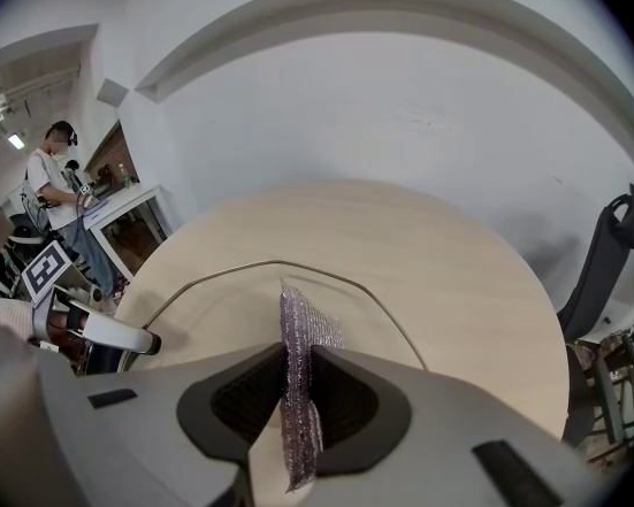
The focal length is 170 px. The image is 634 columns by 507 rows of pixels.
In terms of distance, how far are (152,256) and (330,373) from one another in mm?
493

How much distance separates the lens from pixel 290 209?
0.491m

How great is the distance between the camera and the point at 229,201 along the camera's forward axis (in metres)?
0.558

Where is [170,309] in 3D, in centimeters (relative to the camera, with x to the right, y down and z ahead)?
(-24.6, 9.8, 22.9)

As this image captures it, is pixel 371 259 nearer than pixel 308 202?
Yes

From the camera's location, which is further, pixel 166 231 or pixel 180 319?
pixel 166 231

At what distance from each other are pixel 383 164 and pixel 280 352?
0.749 meters

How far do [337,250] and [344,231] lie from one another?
0.070 m

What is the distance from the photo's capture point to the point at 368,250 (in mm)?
354

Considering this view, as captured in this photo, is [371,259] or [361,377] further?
[371,259]

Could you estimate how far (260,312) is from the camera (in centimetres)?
24.3

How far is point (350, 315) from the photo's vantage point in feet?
0.791

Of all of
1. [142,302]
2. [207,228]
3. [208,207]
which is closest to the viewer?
[142,302]

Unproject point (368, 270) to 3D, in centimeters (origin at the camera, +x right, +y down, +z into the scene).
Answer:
(9.3, 3.1, 30.9)

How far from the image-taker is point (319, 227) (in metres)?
0.419

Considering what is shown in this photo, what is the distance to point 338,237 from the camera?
38.7 cm

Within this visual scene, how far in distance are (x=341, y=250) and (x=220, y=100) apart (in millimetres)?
986

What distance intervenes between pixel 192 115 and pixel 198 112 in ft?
0.195

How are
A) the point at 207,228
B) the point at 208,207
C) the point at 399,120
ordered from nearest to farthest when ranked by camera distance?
the point at 207,228
the point at 399,120
the point at 208,207

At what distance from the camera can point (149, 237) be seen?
1.574m

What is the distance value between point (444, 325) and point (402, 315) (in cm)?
6.9

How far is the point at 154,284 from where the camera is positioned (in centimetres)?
26.4

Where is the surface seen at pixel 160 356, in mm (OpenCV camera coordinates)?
(-219, 151, 168)
